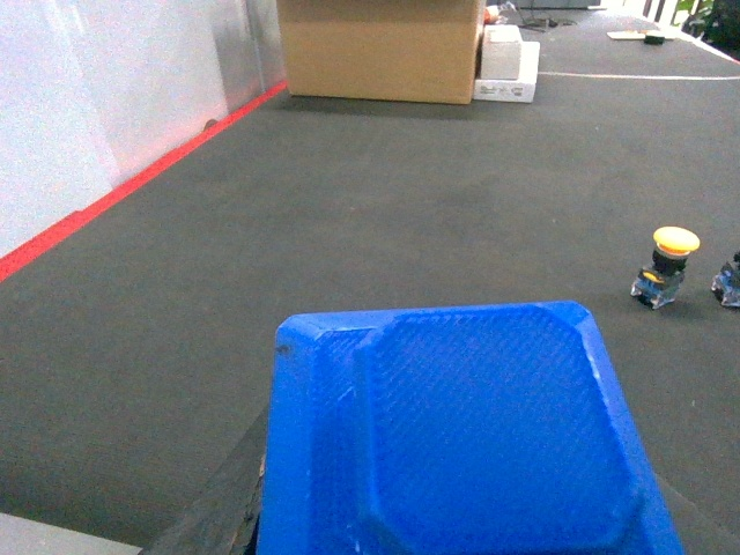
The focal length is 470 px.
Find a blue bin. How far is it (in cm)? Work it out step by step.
Location: (468, 428)
Edges: (269, 428), (634, 428)
Size in pixels = 634 − 269 = 365 px
True size ≈ 4.9 cm
Distance from the camera = focal length × true size ÷ size in pixels = 470 × 4.9 ÷ 365 = 6.3 cm
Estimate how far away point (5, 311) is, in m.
0.523
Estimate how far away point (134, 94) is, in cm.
81.2
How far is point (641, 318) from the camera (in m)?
0.474
